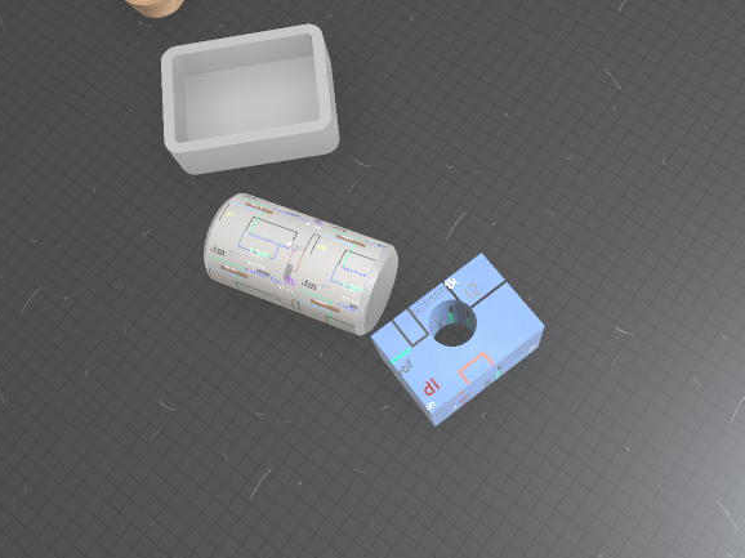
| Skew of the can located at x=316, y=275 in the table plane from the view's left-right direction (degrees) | 23 |
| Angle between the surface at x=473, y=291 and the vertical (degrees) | 90 |
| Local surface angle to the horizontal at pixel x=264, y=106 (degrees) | 0 |
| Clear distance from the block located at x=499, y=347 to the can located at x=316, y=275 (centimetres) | 1.2 |
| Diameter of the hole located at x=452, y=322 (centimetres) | 3.1 |
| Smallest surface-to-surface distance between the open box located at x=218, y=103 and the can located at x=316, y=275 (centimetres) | 4.3 |
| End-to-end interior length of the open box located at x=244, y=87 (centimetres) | 11.0 |
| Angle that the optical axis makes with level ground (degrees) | 70 |
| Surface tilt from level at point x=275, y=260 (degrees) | 22 |
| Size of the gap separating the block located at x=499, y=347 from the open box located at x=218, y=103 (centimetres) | 15.4 |
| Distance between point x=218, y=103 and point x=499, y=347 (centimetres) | 30.7 |
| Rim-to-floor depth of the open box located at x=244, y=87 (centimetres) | 2.8 |
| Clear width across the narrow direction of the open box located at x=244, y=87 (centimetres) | 7.6 |
